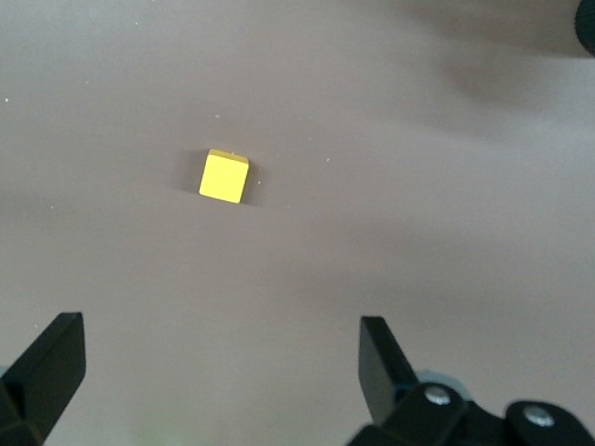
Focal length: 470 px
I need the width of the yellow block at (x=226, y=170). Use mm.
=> 49 millimetres
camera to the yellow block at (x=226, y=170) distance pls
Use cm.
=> 55.4 centimetres
